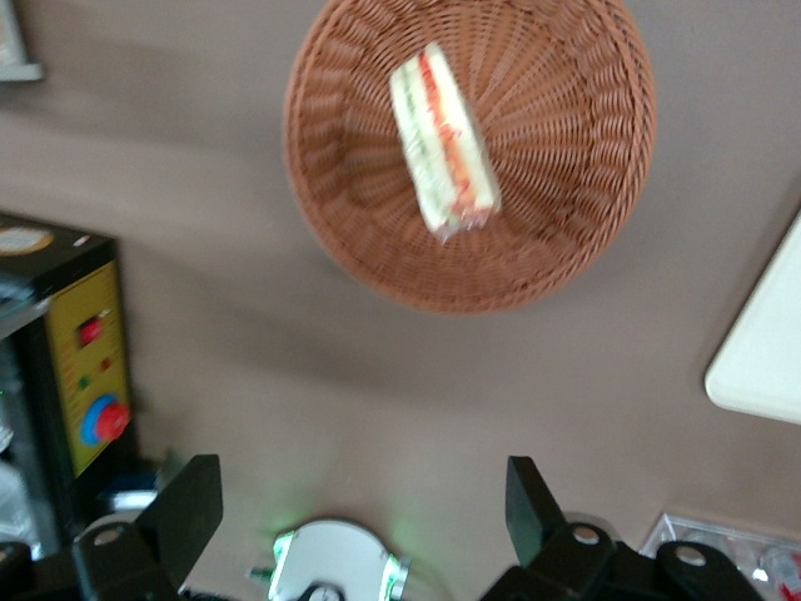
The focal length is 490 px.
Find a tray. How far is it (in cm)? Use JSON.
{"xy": [766, 351], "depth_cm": 49.1}
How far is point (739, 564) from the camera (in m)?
0.62
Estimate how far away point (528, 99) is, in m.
0.40
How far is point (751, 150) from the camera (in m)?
0.41
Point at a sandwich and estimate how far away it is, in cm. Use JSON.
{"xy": [444, 145], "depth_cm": 35.0}
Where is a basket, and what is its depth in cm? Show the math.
Location: (588, 239)
Edge pixels: (285, 157), (650, 157)
Span in the image = 650 - 285 = 365 px
Real span ≈ 29.2 cm
Distance = focal length * real span / span in the image = 490 * 29.2 / 365 = 39.2 cm
